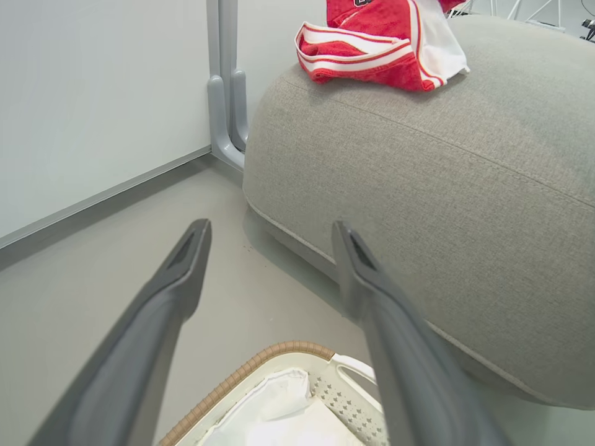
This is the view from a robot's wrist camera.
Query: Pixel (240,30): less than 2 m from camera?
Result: Yes
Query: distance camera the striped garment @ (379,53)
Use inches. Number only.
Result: 14.0
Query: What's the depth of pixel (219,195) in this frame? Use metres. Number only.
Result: 0.727
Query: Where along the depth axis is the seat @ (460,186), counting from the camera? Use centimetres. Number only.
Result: 32.5
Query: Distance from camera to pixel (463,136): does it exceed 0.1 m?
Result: Yes
